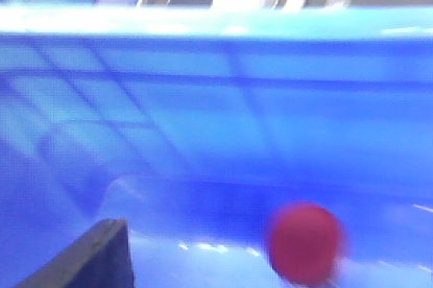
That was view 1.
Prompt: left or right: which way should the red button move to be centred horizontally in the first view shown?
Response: Left.

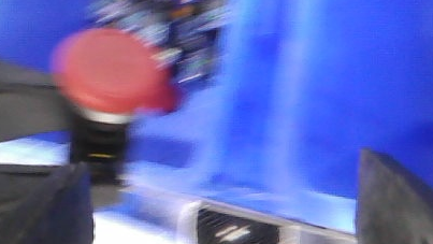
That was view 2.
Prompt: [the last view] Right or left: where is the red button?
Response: Left.

